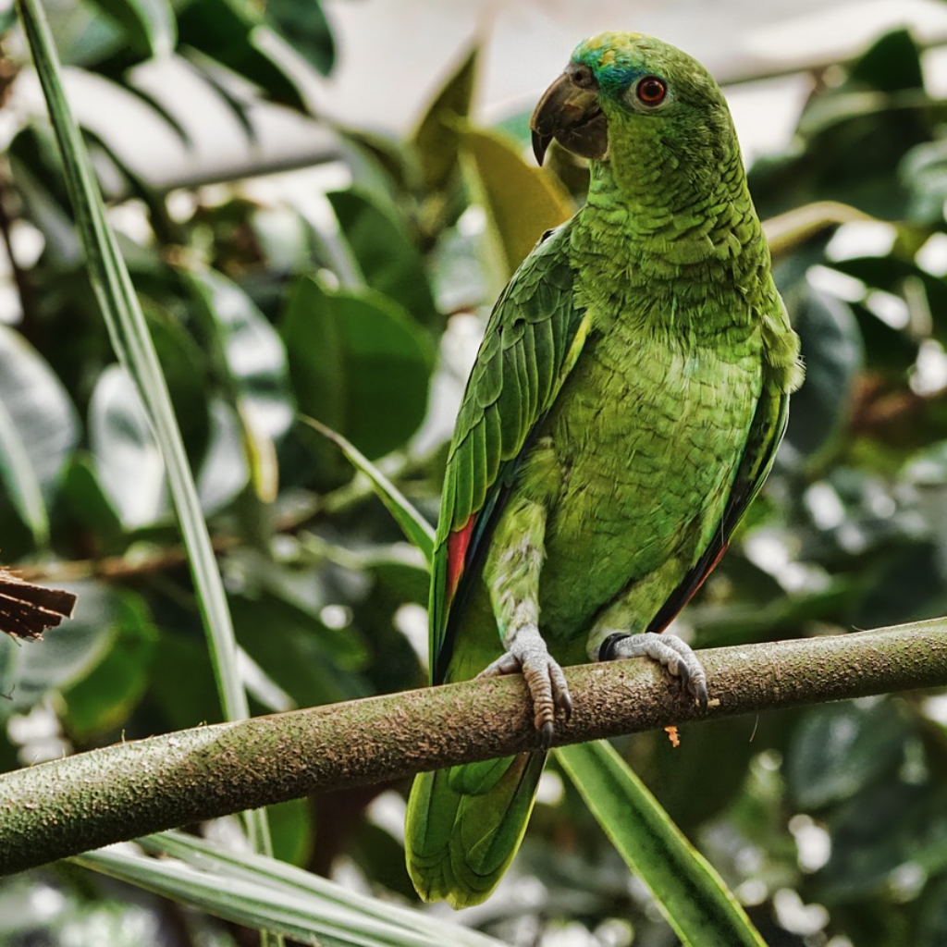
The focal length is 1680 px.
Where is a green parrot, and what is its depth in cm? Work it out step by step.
Pixel: (604, 430)
Endpoints: (472, 901), (697, 66)
Span in pixels = √((697 - 472)² + (901 - 66)²) = 865 px
Real span ≈ 32.5 cm
Depth = focal length · real span / span in pixels = 1680 · 32.5 / 865 = 63.1 cm
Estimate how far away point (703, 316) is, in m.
0.61
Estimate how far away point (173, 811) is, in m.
0.47
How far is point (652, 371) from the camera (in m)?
0.63
